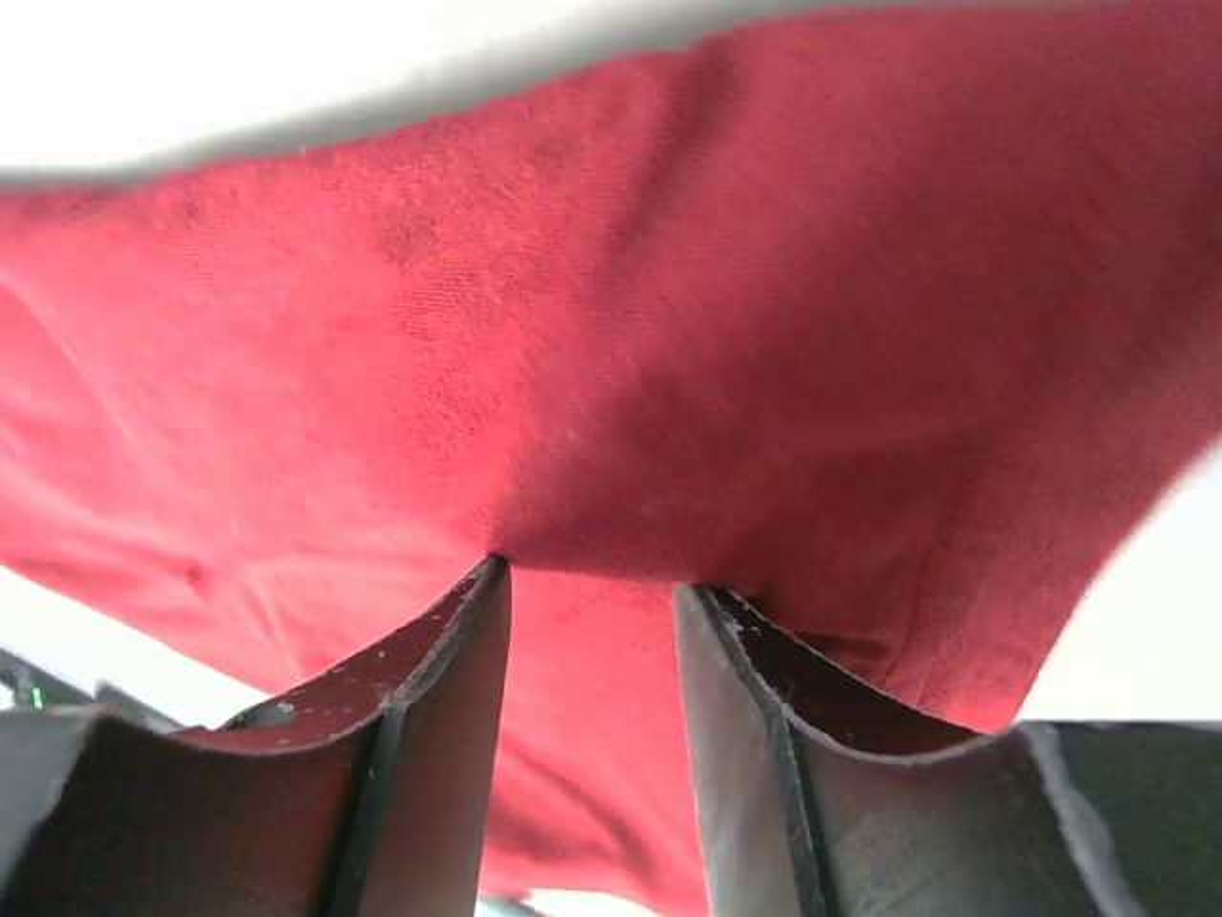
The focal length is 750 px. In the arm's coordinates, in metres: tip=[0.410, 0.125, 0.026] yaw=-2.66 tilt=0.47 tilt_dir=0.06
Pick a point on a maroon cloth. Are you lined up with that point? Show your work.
Maroon cloth: pixel (812, 314)
Where the gripper would land: (595, 561)
Gap right in the image: about 0.032 m
Gap up in the image: about 0.062 m
Image right, in the arm's axes = (cos(yaw), sin(yaw)) = (cos(-2.66), sin(-2.66)) = (-0.886, -0.463)
Image up, in the arm's axes = (-sin(yaw), cos(yaw)) = (0.463, -0.886)
Move = gap right * image right + gap up * image up = 0.032 * (-0.886, -0.463) + 0.062 * (0.463, -0.886) = (0.000, -0.070) m
Goal = tip + move = (0.410, 0.125) + (0.000, -0.070) = (0.410, 0.055) m
Length of the move = sqrt(0.000^2 + (-0.070)^2) = 0.070 m
Lined up (within 0.02 m)? 0.070 >= 0.02, so no
